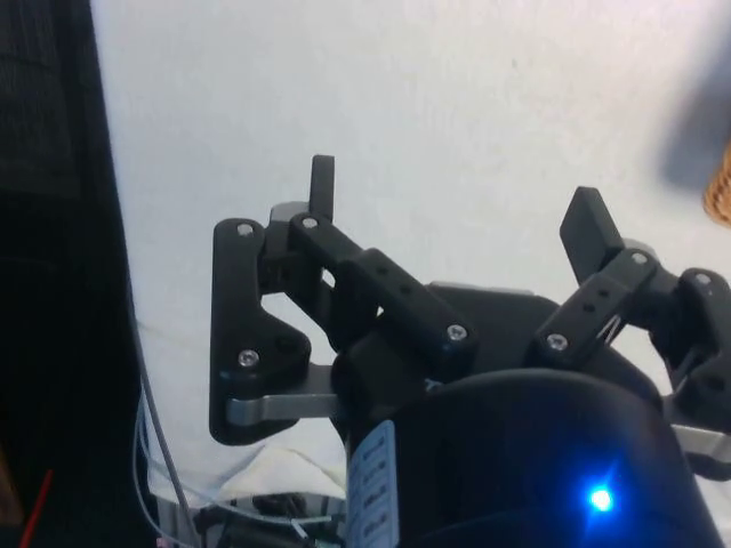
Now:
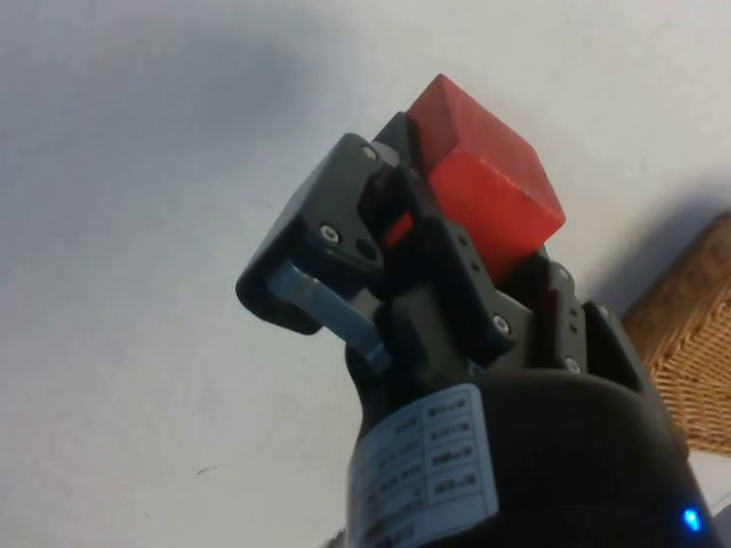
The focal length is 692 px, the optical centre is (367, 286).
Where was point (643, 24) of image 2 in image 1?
out of view
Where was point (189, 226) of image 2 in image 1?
[318, 77]
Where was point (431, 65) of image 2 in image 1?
out of view
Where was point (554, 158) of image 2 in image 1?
out of view
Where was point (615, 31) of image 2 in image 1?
out of view
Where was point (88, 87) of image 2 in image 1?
out of view
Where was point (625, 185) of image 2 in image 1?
out of view
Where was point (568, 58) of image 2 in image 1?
out of view
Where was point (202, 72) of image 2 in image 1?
out of view
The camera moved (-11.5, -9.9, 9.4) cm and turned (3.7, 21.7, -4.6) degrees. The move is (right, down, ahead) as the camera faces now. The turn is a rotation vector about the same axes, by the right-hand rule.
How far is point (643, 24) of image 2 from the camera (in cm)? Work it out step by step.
In image 1: out of view, so can't triangulate
Estimated depth ≈ 35.5 cm
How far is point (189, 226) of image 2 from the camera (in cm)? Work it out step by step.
In image 1: (318, 77)
Lens distortion: small
With the camera's turn undone = (318, 77) rotated by (-3.7, -21.7, 4.6) degrees = (55, 92)
Parallax in x = 55 - 189 = -134 px
Pixels from centre = 55 - 367 = -312 px
Depth = (focal length × move right - pixels from centre × move ahead) / parallax = (692 × (-11.5) - (-312) × 9.4) / (-134) = (-7958 - (-2932.8)) / (-134) = -5025.2 / (-134) = 37.5 cm
